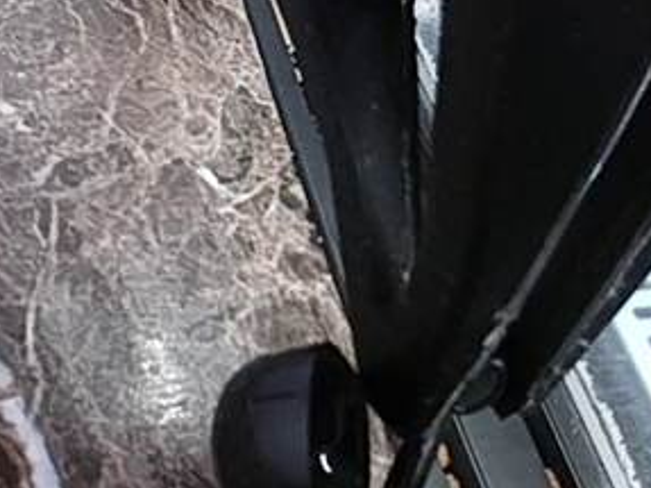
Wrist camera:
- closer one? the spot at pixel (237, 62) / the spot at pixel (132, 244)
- The spot at pixel (132, 244).
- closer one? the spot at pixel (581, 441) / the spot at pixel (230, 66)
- The spot at pixel (581, 441).
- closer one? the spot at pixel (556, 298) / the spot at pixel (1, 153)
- The spot at pixel (556, 298).
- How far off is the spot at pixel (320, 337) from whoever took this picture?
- 7.2 inches.
